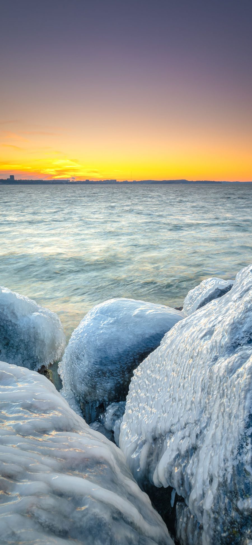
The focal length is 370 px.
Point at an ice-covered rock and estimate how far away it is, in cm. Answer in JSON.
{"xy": [111, 351], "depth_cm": 227.9}
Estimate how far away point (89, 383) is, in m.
2.325
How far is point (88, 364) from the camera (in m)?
2.328
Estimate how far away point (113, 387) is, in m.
2.284
